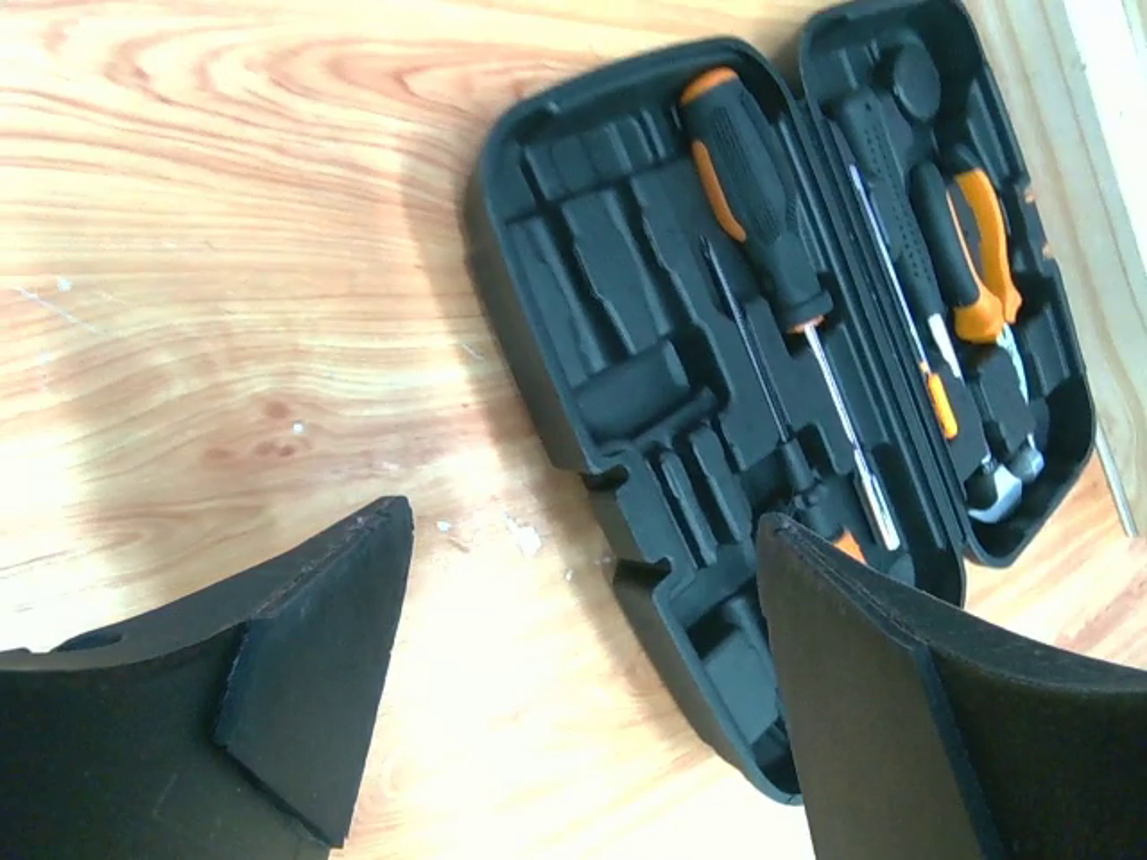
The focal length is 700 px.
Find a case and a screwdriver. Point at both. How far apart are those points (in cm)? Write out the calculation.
Case: pixel (592, 224), depth: about 21.8 cm
Screwdriver: pixel (750, 187), depth: about 24.8 cm
Gap across the image: about 6.1 cm
Depth gap = 24.8 - 21.8 = 3.0 cm
Total distance = sqrt(gap across the image^2 + depth gap^2) = sqrt(6.1^2 + 3.0^2) = 6.8 cm
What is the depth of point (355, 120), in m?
0.207
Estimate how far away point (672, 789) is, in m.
0.252
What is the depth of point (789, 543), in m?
0.125
